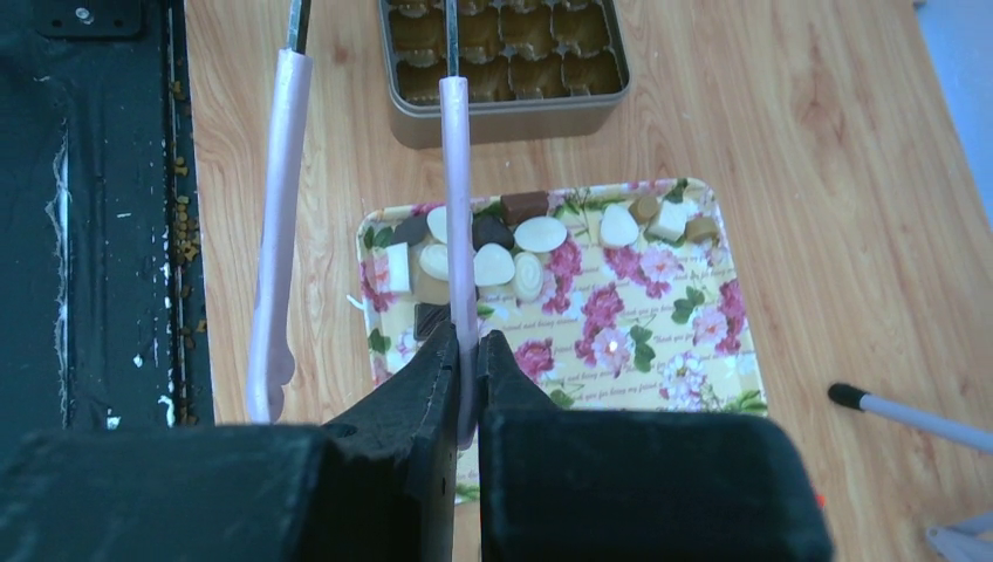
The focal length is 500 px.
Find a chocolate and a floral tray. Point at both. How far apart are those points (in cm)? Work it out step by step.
Chocolate: pixel (526, 205), depth ≈ 38.2 cm
Floral tray: pixel (650, 295), depth ≈ 40.7 cm
Difference in the image plane ≈ 12.4 cm
Depth difference = 40.7 - 38.2 = 2.5 cm
Straight-line distance = √(difference in the image plane² + depth difference²) = √(12.4² + 2.5²) = 12.6 cm
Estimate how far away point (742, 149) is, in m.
0.456
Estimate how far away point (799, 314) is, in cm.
43.2
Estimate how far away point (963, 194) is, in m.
0.488
